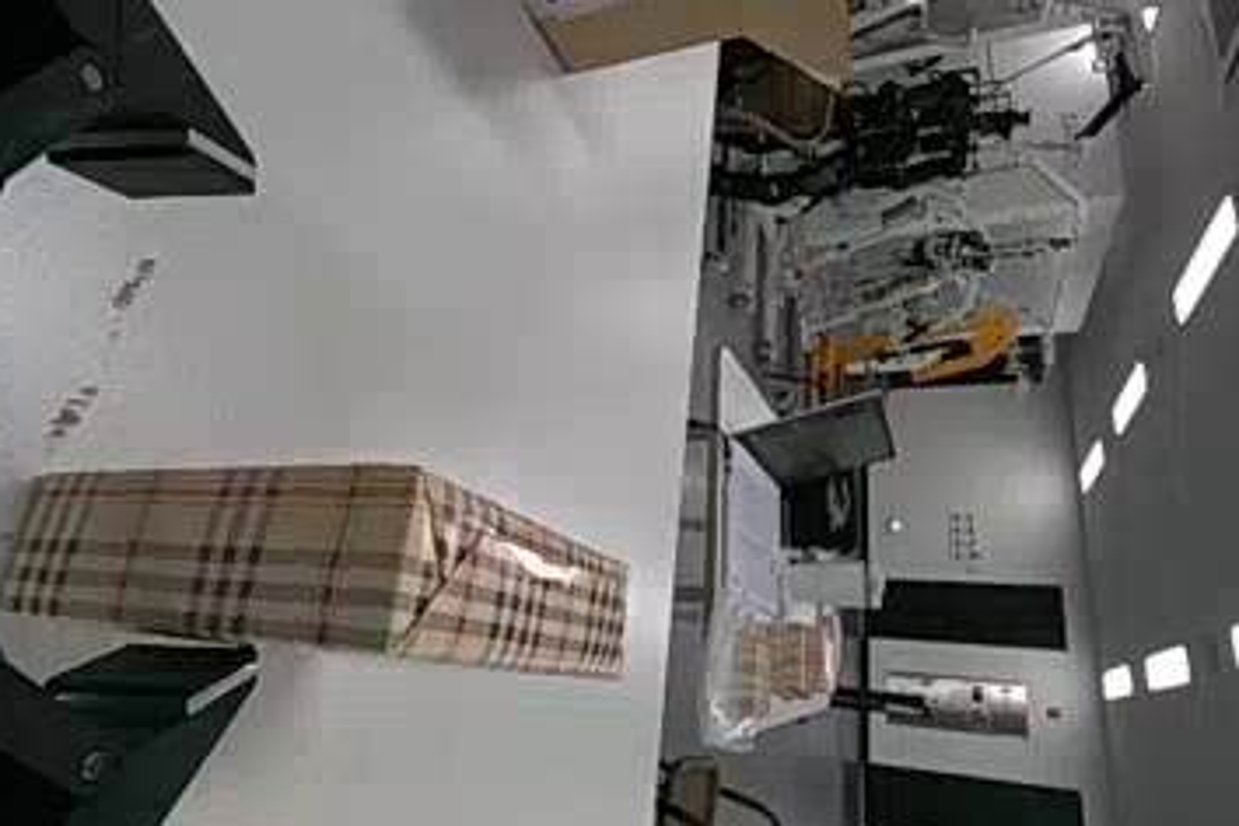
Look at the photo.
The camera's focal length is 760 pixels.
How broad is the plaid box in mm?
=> 31 mm
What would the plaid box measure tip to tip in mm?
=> 139 mm
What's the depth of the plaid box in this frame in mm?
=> 137 mm
